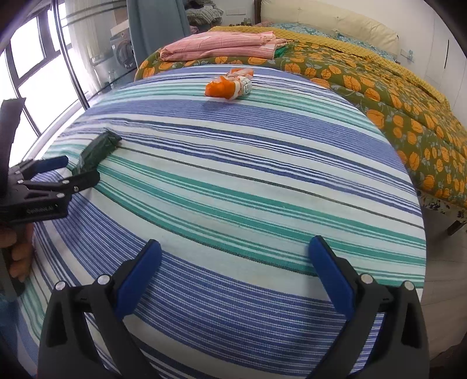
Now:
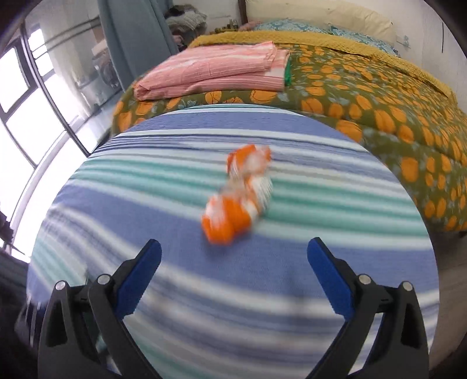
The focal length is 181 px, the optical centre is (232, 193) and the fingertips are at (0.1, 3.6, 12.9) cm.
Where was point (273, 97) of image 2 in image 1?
[264, 61]
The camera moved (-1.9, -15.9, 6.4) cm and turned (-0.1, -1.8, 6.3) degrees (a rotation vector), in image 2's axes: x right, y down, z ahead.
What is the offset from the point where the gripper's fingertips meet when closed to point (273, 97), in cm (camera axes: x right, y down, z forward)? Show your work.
In image 1: (264, 61)
Lens distortion: too large to triangulate
Depth ≈ 28.0 cm
Right of the camera ≈ 7.2 cm
Down from the camera ≈ -16.8 cm
Offset = (right, down, depth) − fingertips = (7.2, -16.8, 28.0) − (0.1, 3.6, 12.9) = (7.1, -20.4, 15.1) cm
Would closing now pinch that exact spot? no
